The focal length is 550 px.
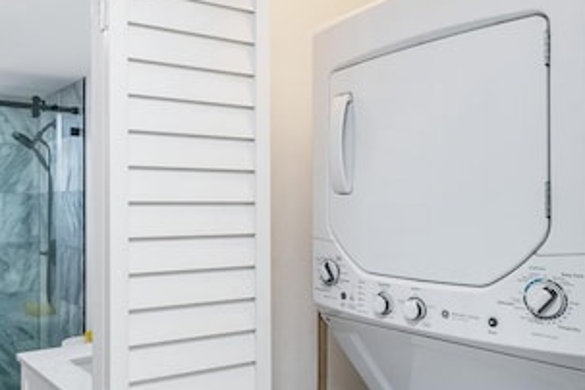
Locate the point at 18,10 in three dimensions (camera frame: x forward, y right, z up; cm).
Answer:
(206, -110, 74)

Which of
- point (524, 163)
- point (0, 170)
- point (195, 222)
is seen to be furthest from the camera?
point (0, 170)

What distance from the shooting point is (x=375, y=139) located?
4.30 ft

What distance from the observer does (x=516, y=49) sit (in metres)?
1.07

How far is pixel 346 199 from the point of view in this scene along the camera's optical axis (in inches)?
54.1

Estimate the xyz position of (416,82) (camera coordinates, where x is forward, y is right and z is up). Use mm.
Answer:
(1226, 253, 242)

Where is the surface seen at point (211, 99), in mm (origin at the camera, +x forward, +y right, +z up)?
(1280, -197, 226)

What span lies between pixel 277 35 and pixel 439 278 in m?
0.86

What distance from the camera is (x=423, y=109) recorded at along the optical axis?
121 centimetres

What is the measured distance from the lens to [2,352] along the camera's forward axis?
3.00 meters

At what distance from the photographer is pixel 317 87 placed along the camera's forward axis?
1459 mm

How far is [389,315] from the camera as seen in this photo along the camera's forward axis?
1276mm

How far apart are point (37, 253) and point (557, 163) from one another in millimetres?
2920

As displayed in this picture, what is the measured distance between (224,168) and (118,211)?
29 cm

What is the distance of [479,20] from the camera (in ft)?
3.68

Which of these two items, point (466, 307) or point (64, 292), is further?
point (64, 292)

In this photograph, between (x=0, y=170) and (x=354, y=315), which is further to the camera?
(x=0, y=170)

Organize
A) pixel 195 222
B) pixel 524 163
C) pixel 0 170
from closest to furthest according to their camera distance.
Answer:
pixel 524 163, pixel 195 222, pixel 0 170

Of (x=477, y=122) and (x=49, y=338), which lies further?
(x=49, y=338)

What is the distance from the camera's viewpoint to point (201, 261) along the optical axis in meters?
1.26

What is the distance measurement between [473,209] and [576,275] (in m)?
0.21

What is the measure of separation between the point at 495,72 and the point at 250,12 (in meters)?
0.59

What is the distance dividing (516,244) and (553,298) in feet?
0.36
